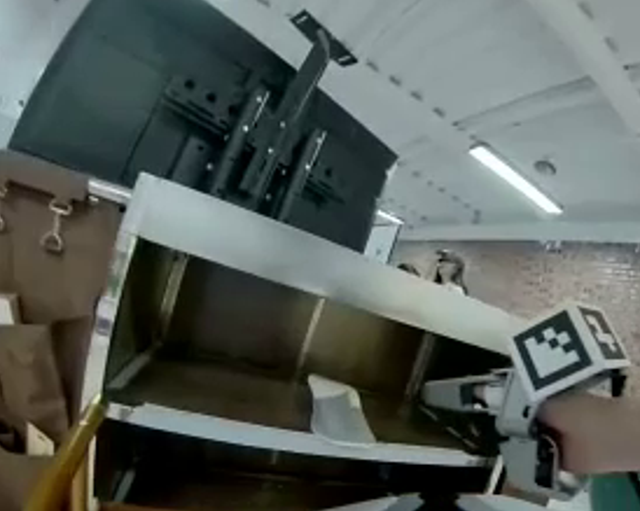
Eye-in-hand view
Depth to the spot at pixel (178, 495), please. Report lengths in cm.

74 cm

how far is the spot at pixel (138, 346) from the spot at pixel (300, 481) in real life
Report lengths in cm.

59 cm

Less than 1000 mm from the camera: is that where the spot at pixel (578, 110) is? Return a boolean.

false

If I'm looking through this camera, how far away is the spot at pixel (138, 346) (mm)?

700 mm

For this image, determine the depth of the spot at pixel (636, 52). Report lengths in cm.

148 cm

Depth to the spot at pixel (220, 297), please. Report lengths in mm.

914 mm

